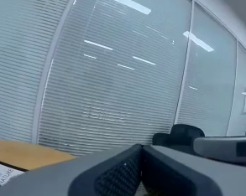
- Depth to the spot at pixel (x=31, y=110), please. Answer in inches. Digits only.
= 29.5
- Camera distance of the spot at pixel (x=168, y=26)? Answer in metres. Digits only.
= 0.986
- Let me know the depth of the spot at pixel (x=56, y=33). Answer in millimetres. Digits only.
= 730
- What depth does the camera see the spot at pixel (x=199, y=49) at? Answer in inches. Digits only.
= 44.3
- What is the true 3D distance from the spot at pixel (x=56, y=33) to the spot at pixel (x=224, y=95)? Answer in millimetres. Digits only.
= 1891
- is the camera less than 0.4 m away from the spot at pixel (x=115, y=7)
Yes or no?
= No.
